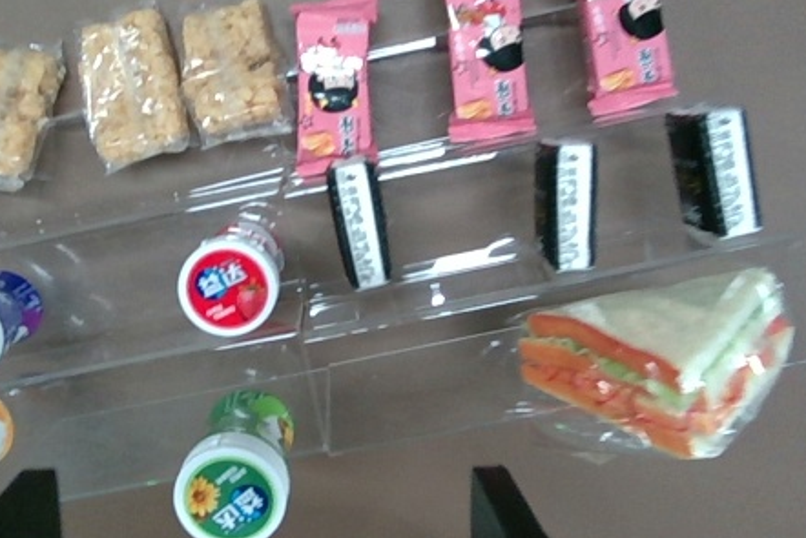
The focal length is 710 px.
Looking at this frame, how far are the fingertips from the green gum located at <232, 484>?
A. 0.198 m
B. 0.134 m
A. 0.198 m

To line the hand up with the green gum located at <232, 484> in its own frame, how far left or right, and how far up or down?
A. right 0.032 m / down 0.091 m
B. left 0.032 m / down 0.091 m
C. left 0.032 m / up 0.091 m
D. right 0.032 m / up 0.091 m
B. left 0.032 m / down 0.091 m

